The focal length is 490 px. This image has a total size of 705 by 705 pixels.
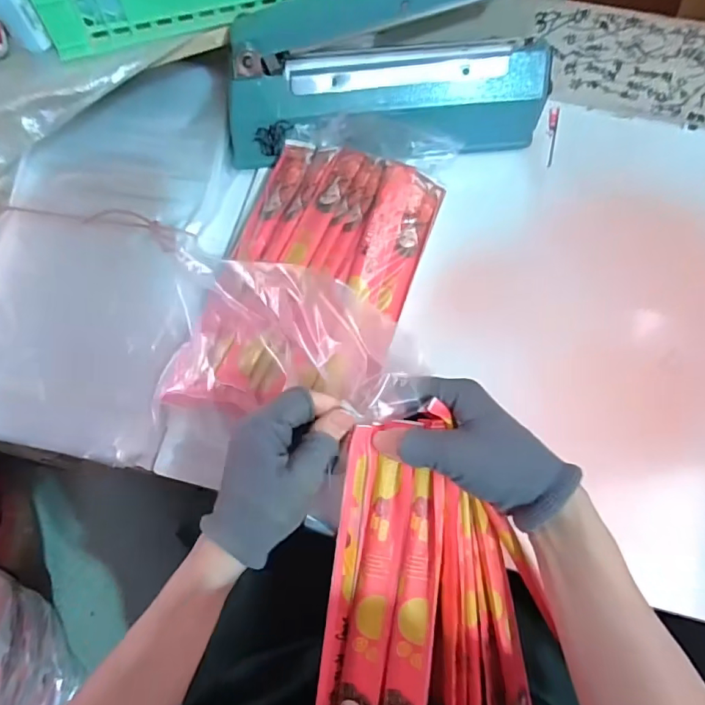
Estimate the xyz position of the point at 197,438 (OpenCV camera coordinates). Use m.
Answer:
(-0.131, 0.074, 0.395)

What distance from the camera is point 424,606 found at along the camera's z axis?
29.9 cm

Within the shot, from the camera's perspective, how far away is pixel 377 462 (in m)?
0.322

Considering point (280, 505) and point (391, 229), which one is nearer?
point (280, 505)

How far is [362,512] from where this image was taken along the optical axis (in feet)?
1.046

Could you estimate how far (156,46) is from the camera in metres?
0.446

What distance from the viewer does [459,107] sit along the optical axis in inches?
19.51

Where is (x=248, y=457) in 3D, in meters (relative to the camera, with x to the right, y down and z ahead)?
(-0.067, 0.067, 0.299)

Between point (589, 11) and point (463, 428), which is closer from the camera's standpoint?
point (463, 428)

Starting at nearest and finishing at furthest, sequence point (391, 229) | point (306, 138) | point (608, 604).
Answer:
point (608, 604)
point (391, 229)
point (306, 138)

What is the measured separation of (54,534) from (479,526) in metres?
0.808

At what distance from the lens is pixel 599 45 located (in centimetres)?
52.7

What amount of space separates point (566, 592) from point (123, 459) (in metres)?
0.348

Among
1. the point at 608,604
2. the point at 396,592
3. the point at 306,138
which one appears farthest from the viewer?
the point at 306,138

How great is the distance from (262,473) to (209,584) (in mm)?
75

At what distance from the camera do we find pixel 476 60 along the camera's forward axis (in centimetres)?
48.9

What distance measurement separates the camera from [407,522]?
311 millimetres

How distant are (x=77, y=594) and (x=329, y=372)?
2.472 feet

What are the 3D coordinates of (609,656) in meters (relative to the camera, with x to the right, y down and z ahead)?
(0.143, 0.171, 0.266)

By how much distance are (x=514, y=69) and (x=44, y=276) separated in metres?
0.479

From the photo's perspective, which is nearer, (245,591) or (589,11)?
(245,591)

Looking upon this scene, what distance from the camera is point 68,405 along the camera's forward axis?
41.4cm

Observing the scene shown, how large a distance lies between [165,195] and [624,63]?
48.2 cm
